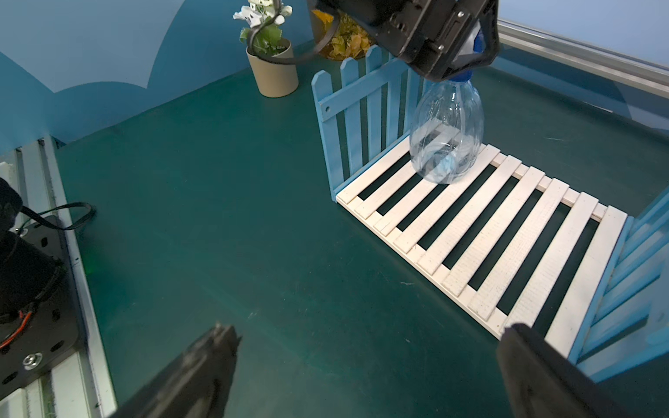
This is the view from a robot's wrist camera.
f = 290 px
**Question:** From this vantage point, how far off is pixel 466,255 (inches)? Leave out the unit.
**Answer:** 12.8

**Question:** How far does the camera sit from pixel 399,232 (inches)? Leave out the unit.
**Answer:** 13.8

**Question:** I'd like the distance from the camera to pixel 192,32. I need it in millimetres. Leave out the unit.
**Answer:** 561

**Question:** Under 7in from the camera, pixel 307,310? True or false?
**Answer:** false

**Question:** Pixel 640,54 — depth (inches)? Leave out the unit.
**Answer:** 15.3

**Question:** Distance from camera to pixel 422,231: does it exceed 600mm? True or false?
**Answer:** false

